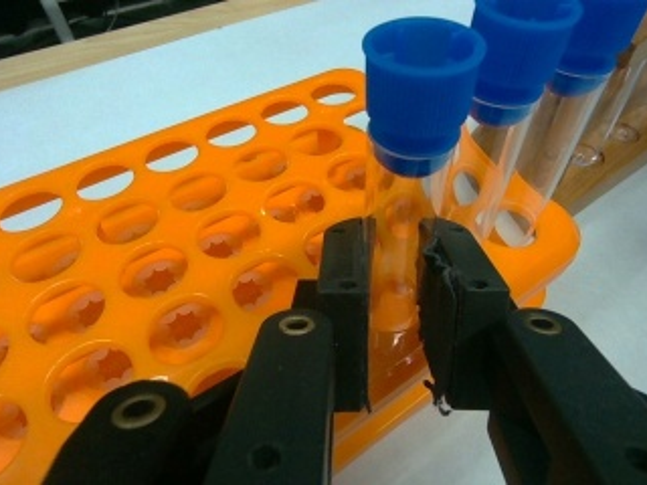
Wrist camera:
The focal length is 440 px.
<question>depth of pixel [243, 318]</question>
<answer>~11.0 cm</answer>
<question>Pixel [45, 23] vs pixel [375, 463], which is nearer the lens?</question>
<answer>Pixel [375, 463]</answer>
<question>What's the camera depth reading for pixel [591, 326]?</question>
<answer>~15.5 cm</answer>
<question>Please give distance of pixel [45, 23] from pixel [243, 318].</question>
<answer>~216.2 cm</answer>
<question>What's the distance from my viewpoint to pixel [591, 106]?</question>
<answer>~8.6 cm</answer>
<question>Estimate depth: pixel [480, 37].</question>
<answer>~5.5 cm</answer>
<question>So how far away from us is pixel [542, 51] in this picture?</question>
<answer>~6.4 cm</answer>
